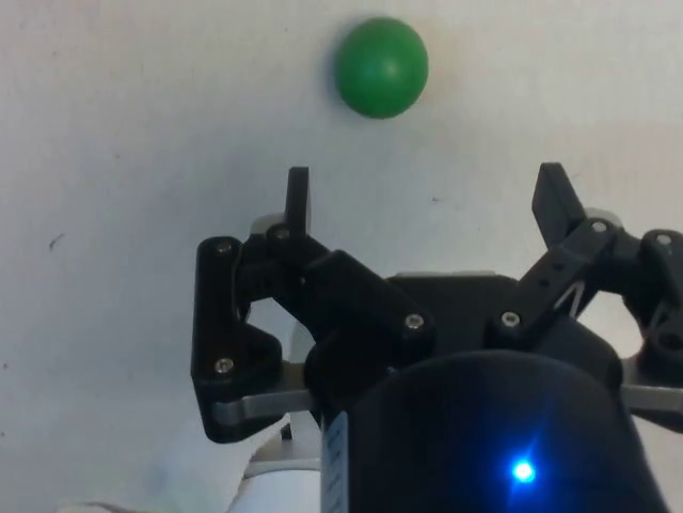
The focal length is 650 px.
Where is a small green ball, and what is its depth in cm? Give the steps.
Pixel: (381, 66)
Endpoints: (333, 68), (428, 68)
Size in the image = 428 - 333 = 95 px
True size ~ 4.3 cm
Distance from the camera = focal length * true size / size in the image = 650 * 4.3 / 95 = 29.4 cm
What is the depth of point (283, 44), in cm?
31.4
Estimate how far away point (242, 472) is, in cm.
53.4
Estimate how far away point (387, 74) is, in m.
0.285
